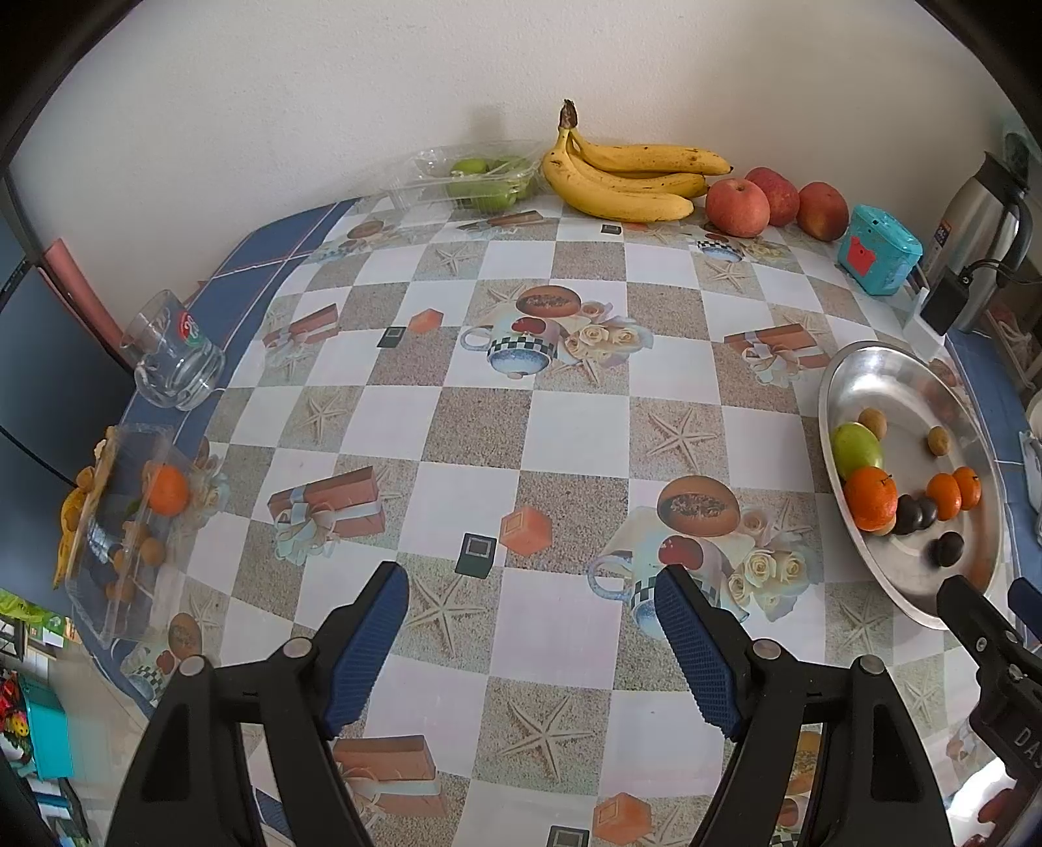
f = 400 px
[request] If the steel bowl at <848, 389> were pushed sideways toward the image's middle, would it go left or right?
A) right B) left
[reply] B
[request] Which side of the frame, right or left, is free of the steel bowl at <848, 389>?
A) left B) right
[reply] A
